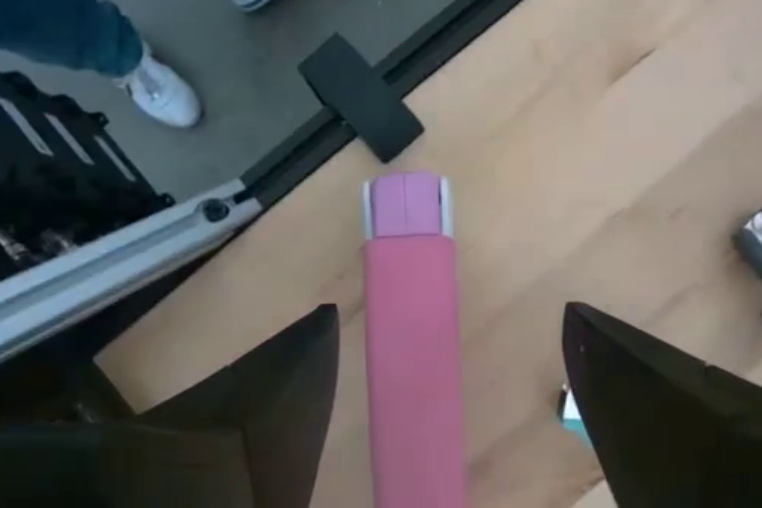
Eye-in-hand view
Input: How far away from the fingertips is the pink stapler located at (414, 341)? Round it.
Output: I estimate 7 centimetres.
